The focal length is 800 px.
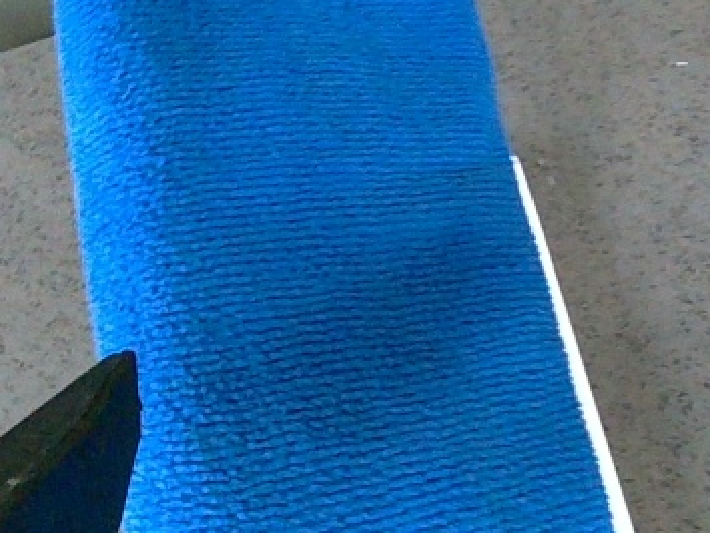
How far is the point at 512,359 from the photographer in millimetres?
169

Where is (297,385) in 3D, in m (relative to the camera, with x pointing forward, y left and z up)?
(0.155, 0.011, -0.023)

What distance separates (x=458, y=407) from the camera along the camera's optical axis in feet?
0.53

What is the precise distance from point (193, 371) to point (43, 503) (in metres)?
0.07

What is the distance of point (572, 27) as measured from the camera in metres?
0.33

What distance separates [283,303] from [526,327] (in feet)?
0.17

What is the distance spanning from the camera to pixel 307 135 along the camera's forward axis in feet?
0.56

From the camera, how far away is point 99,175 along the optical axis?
167mm

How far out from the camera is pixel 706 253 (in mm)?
296

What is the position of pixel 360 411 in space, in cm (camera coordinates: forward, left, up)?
(15.7, -0.1, -2.8)

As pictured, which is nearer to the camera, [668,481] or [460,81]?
[460,81]

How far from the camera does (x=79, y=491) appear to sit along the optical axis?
3.41 inches

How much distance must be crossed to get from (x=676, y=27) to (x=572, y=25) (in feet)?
0.14

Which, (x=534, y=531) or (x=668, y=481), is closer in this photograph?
(x=534, y=531)

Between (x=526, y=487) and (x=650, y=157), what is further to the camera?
(x=650, y=157)

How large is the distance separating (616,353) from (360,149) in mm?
166

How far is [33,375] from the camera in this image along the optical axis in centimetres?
35.0

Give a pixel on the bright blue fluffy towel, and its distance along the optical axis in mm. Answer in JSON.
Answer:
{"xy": [303, 287], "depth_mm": 160}
